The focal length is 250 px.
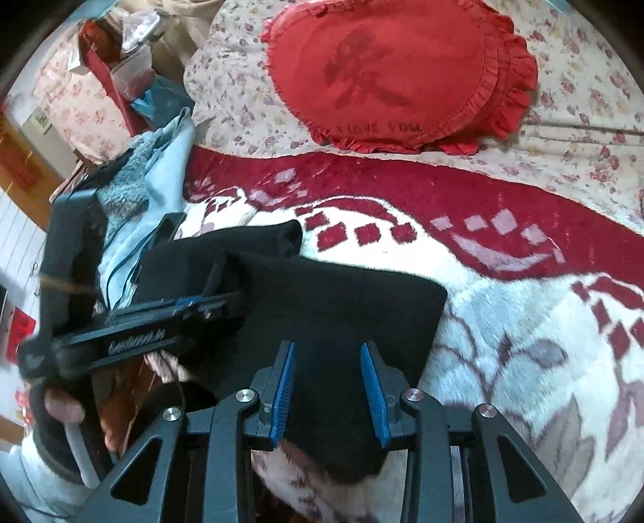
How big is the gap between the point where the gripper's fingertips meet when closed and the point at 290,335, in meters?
0.043

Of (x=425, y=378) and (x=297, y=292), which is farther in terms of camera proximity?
(x=297, y=292)

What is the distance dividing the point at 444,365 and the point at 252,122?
64.7cm

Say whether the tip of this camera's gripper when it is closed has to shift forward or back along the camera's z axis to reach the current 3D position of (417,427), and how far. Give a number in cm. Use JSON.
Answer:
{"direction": "back", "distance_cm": 6.6}

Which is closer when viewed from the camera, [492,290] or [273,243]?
[492,290]

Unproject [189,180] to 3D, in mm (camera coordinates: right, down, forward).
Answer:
(-299, -234, 460)

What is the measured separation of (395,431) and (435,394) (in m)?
0.089

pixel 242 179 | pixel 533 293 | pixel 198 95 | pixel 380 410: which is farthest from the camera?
pixel 198 95

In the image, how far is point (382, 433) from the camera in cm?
6.8

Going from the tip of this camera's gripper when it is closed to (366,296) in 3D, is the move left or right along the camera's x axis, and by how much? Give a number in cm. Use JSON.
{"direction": "right", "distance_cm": 2.6}

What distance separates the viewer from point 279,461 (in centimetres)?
16.2

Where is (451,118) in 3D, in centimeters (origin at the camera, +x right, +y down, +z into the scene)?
(17.0, -22.1, 24.3)

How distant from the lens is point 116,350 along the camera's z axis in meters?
0.089

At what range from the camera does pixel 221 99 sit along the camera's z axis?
0.529m

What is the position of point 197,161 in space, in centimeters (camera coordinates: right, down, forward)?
(-28.7, -28.2, 46.5)

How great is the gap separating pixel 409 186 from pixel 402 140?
0.141m

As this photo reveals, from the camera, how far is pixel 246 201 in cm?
31.1

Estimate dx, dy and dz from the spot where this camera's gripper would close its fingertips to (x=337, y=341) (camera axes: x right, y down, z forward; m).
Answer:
(0.008, -0.002, 0.023)

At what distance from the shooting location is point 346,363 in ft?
0.472

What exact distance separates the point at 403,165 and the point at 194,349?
0.289 metres

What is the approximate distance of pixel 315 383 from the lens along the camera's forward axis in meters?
0.143

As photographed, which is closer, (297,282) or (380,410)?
(380,410)

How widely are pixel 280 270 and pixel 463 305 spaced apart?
13.6 cm

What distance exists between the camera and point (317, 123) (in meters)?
0.356

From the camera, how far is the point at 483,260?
0.161 m

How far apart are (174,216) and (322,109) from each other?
1.109 ft

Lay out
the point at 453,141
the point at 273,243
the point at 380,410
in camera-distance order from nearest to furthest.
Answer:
the point at 380,410
the point at 273,243
the point at 453,141
